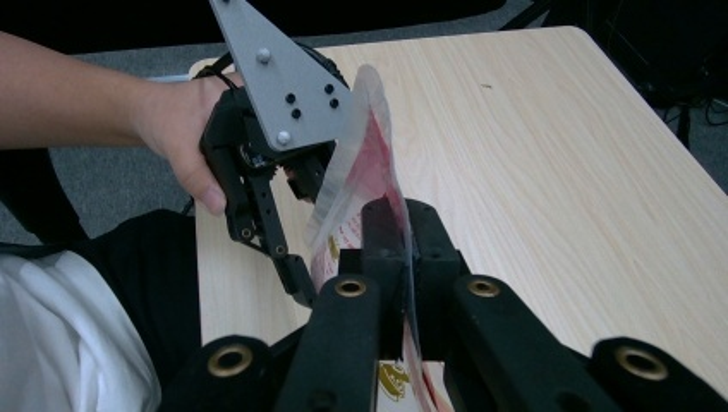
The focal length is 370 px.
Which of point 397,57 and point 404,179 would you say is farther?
point 397,57

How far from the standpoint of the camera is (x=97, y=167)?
109.2 cm

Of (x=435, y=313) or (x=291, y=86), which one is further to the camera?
(x=291, y=86)

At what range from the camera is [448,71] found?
0.505m

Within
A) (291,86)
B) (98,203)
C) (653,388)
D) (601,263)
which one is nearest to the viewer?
(653,388)

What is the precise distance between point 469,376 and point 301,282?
0.548 ft

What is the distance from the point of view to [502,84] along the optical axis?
1.637ft

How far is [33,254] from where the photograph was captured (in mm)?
376

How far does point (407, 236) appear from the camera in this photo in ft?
0.280

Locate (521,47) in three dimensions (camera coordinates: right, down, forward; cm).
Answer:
(23.3, -23.5, 54.4)

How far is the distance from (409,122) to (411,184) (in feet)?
0.293

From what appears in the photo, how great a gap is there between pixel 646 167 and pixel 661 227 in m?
0.083

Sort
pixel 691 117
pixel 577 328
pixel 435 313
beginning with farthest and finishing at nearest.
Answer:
1. pixel 691 117
2. pixel 577 328
3. pixel 435 313

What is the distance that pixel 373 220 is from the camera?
0.097m

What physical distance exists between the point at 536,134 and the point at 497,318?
17.90 inches

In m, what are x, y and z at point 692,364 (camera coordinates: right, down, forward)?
(0.301, 0.143, 0.337)

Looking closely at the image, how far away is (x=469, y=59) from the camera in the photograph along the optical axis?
0.521 m

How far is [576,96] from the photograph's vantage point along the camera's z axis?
1.637ft

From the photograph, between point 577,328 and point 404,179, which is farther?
point 404,179

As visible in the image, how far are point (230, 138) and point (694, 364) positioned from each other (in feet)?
1.435

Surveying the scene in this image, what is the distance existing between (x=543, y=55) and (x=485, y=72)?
0.105 meters

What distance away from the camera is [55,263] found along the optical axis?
0.381m

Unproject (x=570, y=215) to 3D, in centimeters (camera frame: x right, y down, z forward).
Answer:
(22.8, 0.9, 40.5)
